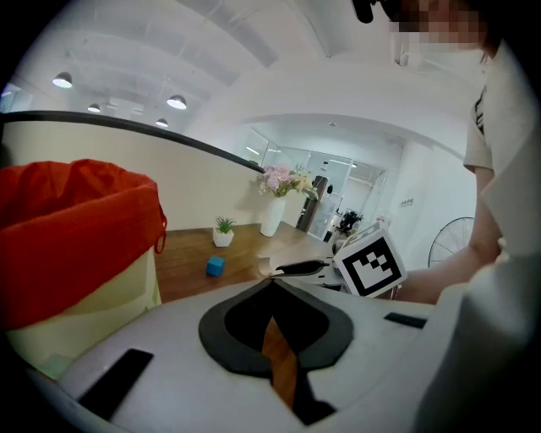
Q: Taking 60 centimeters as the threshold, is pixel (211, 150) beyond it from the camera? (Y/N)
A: N
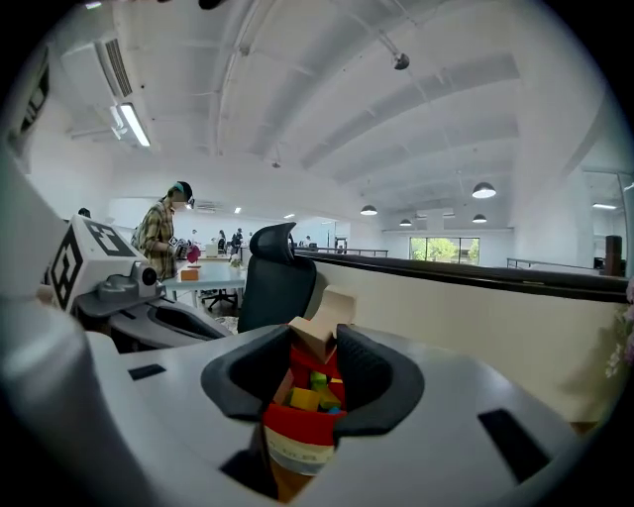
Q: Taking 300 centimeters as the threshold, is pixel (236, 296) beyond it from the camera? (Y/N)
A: N
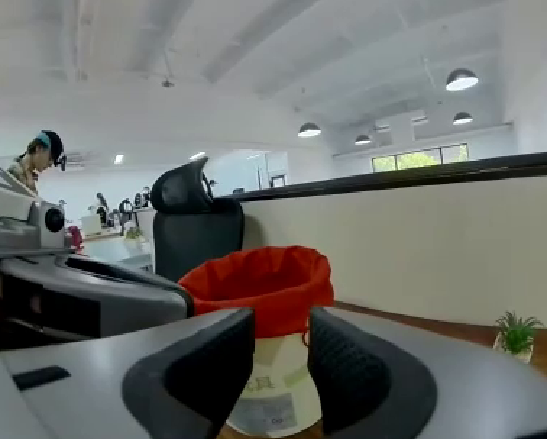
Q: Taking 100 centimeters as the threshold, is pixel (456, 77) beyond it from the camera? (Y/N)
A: Y
